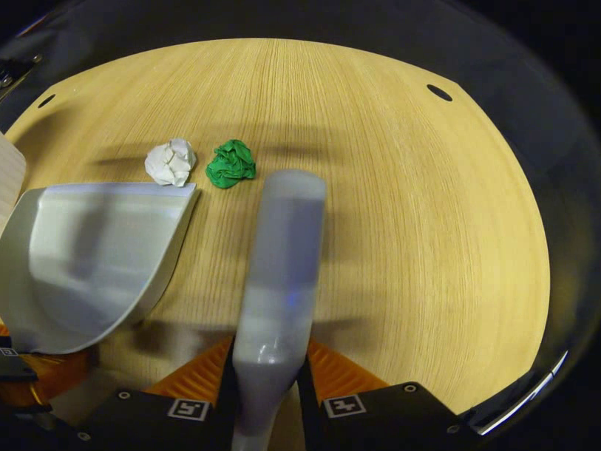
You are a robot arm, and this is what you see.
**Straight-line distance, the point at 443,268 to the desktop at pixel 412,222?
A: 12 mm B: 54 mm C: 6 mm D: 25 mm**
B

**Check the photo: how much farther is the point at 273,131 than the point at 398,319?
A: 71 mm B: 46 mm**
B

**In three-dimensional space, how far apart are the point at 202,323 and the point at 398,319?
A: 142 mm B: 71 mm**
A

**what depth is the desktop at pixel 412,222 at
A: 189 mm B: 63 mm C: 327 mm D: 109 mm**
A

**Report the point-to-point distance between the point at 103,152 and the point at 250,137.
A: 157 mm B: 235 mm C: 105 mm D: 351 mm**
A

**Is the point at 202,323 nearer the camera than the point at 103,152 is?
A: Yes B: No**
A

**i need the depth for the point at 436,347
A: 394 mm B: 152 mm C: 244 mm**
B

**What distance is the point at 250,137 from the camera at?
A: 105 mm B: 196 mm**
B

